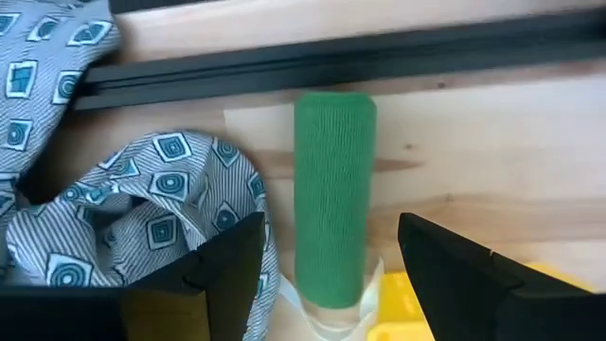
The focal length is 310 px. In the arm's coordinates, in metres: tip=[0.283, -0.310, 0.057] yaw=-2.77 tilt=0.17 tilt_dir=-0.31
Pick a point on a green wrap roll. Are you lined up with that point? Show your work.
Green wrap roll: at (332, 194)
Going straight down, the gripper lands at: (336, 195)
Offset right in the picture ≈ -0.002 m
Offset up in the picture ≈ 0.001 m
Picture right, in the arm's axes = (cos(yaw), sin(yaw)) = (cos(-2.77), sin(-2.77)) = (-0.932, -0.363)
Picture up, in the arm's axes = (-sin(yaw), cos(yaw)) = (0.363, -0.932)
Move = offset right × picture right + offset up × picture up = -0.002 × (-0.932, -0.363) + 0.001 × (0.363, -0.932) = (0.002, 0.000) m
Target = tip + move = (0.283, -0.310) + (0.002, 0.000) = (0.285, -0.310) m
Length of the move = √(0.002² + 0.000²) = 0.002 m
Lined up (within 0.02 m)? 0.002 < 0.02, so yes
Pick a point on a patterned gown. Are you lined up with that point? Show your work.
Patterned gown: at (141, 209)
Going straight down, the gripper lands at: (336, 195)
Offset right in the picture ≈ -0.096 m
Offset up in the picture ≈ -0.011 m
Picture right, in the arm's axes = (cos(yaw), sin(yaw)) = (cos(-2.77), sin(-2.77)) = (-0.932, -0.363)
Picture up, in the arm's axes = (-sin(yaw), cos(yaw)) = (0.363, -0.932)
Move = offset right × picture right + offset up × picture up = -0.096 × (-0.932, -0.363) + (-0.011) × (0.363, -0.932) = (0.085, 0.045) m
Target = tip + move = (0.283, -0.310) + (0.085, 0.045) = (0.368, -0.265) m
Length of the move = √(0.085² + 0.045²) = 0.096 m
Lined up (within 0.02 m)? 0.096 ≥ 0.02, so no
